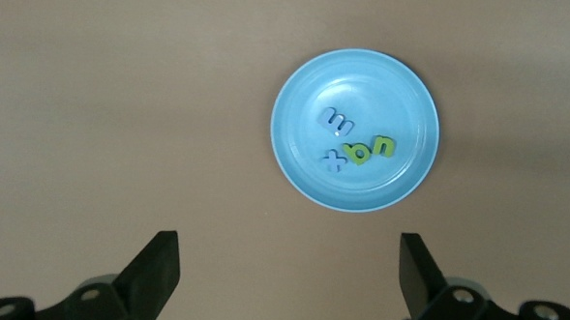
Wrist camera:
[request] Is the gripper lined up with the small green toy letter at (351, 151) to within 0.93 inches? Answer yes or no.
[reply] No.
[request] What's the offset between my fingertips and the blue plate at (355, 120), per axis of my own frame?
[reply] Should be 2.5 inches to the right, 1.0 inches up and 11.9 inches forward.
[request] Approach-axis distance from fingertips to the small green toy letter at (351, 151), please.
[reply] Still 11.8 inches.
